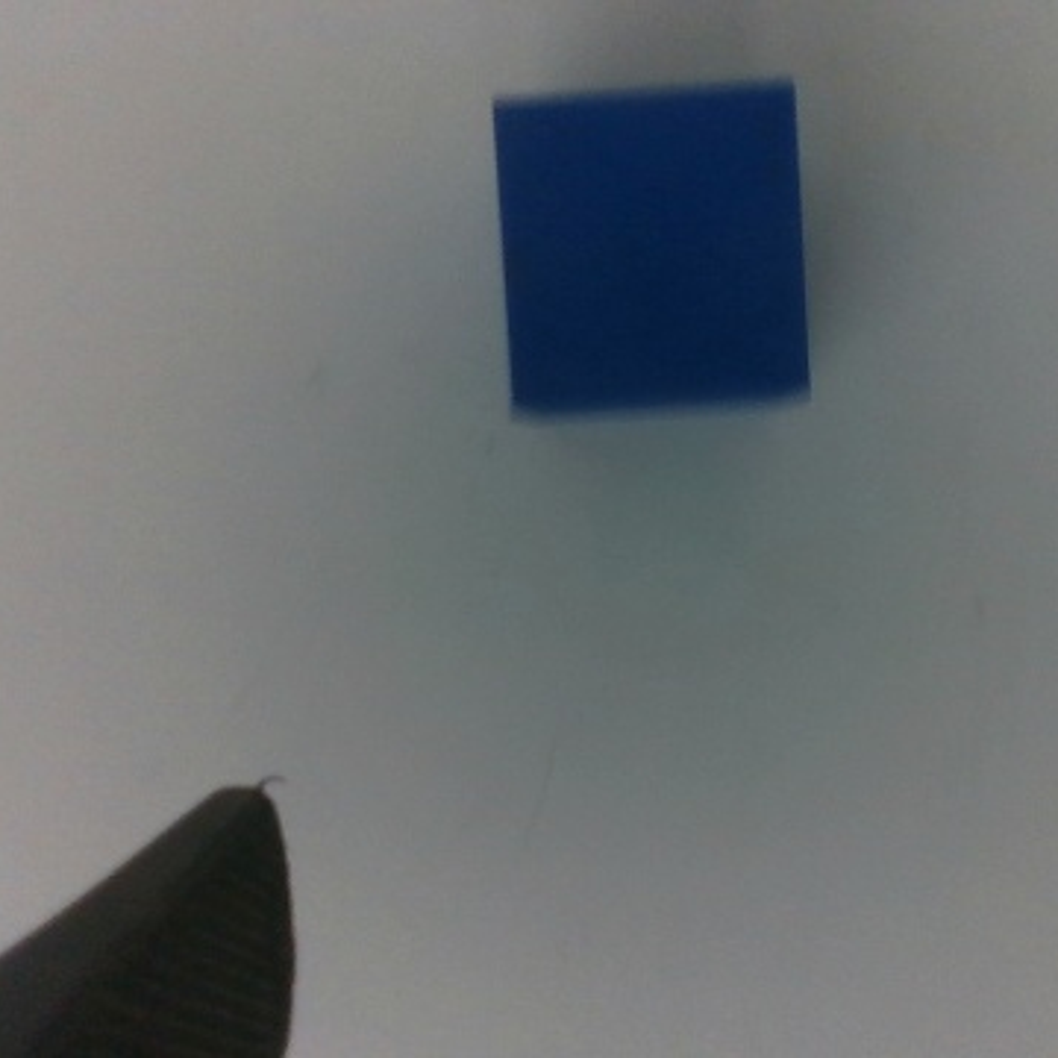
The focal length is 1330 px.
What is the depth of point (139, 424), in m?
0.271
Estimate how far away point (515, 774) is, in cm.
27.7
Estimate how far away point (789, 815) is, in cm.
27.7
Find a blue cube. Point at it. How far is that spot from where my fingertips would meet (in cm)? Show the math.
Where the fingertips would meet: at (705, 855), depth ≈ 11.9 cm
Blue cube: at (650, 242), depth ≈ 21.6 cm
Forward = object depth - fingertip depth = 21.6 - 11.9 = 9.7 cm
Right of the fingertips ≈ -0.6 cm
Down from the fingertips ≈ -7.6 cm
Straight-line distance = sqrt(forward^2 + right^2 + down^2) = sqrt(9.7^2 + (-0.6)^2 + (-7.6)^2) = 12.3 cm
